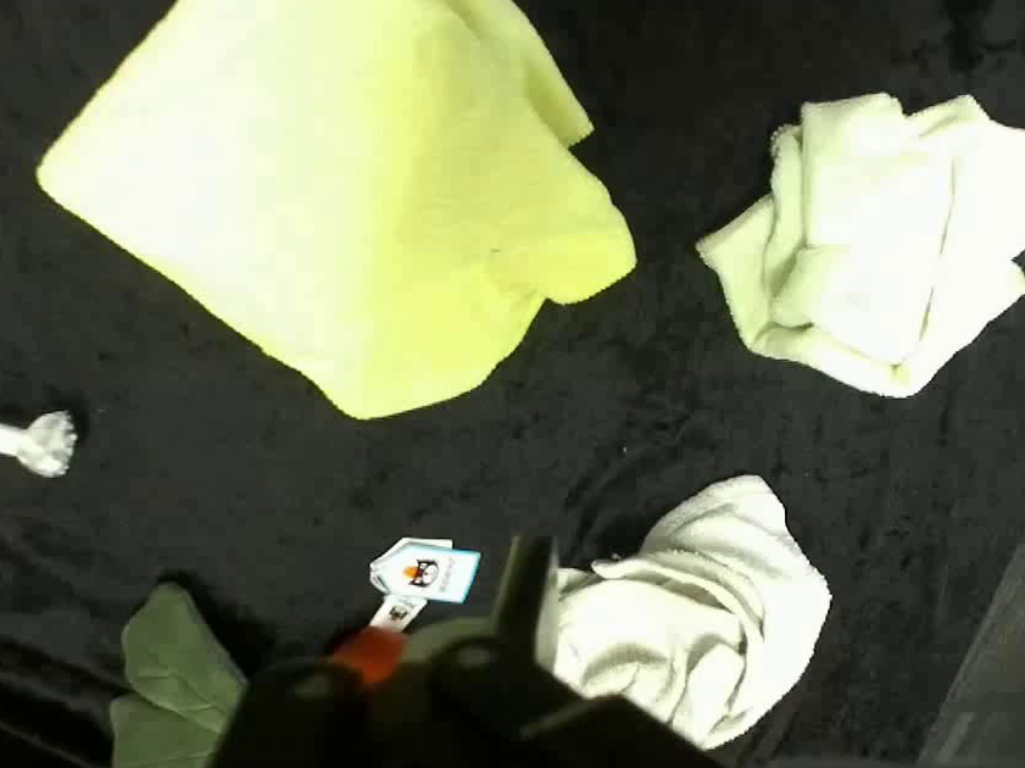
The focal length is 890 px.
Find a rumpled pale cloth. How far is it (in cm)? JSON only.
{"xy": [895, 243], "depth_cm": 39.0}
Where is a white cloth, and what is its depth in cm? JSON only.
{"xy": [736, 585], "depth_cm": 46.3}
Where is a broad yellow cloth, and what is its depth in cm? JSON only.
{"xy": [334, 207], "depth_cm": 34.4}
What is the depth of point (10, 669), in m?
0.433
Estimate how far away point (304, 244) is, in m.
0.349
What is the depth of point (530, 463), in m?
0.459
